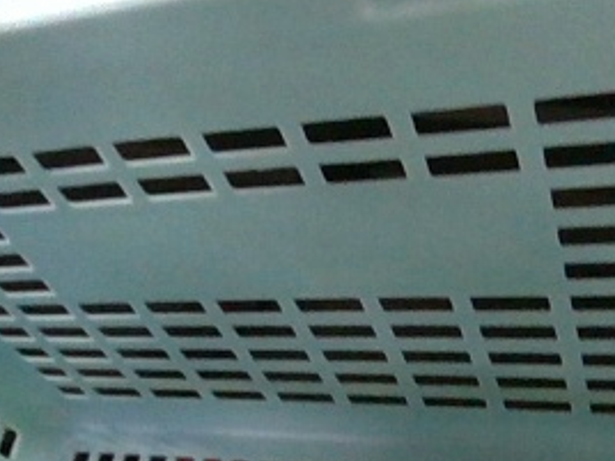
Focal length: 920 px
The estimated depth of point (214, 28) from the camera is 228 millimeters.
In camera coordinates, the basket at (480, 42) has a depth of 210 millimeters.
The range from the camera to point (248, 308) is 321 millimeters.
